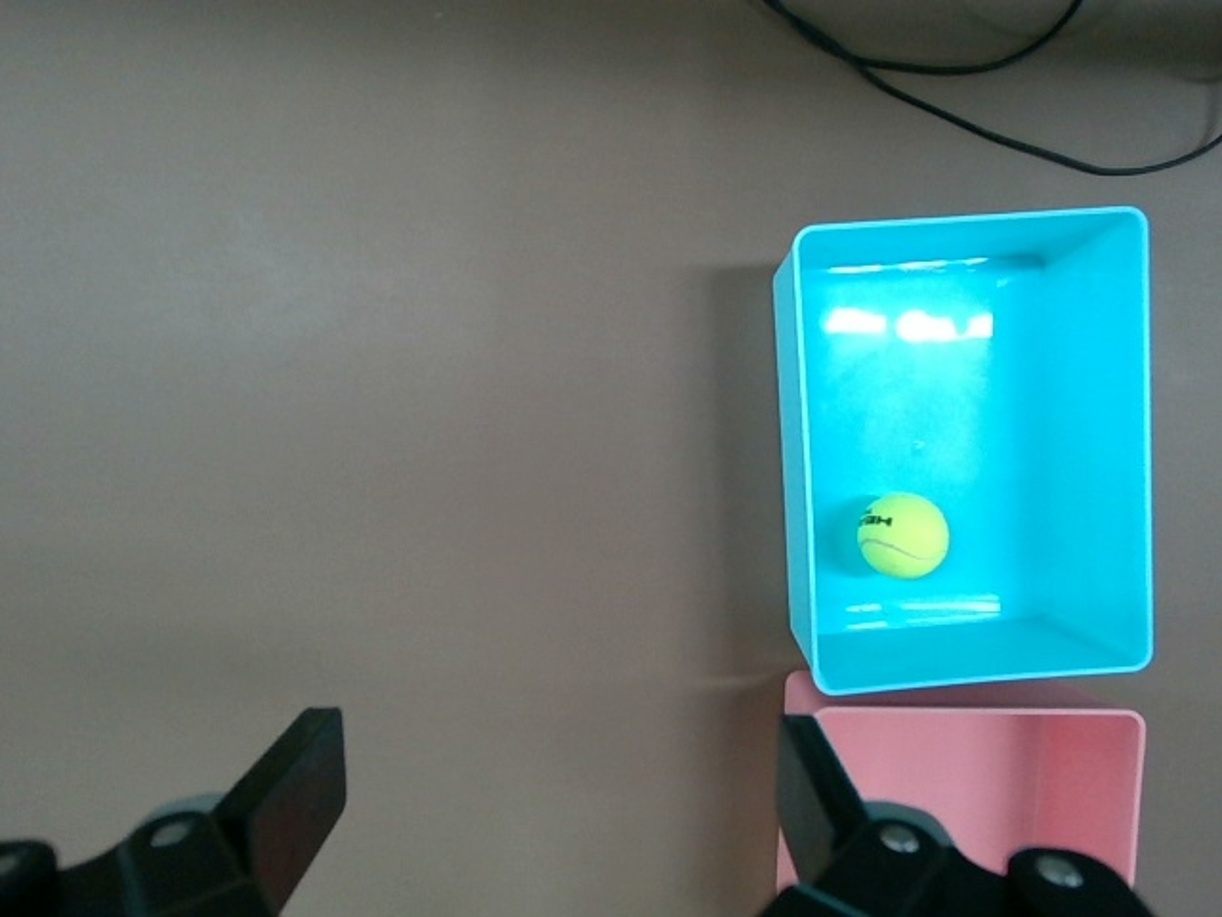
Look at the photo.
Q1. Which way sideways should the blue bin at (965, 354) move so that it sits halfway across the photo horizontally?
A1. left

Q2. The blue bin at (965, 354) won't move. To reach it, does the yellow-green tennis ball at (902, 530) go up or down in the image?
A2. up

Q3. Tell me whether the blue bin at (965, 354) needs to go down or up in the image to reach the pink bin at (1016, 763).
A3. down

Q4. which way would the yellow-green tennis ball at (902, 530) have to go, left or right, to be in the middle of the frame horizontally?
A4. left

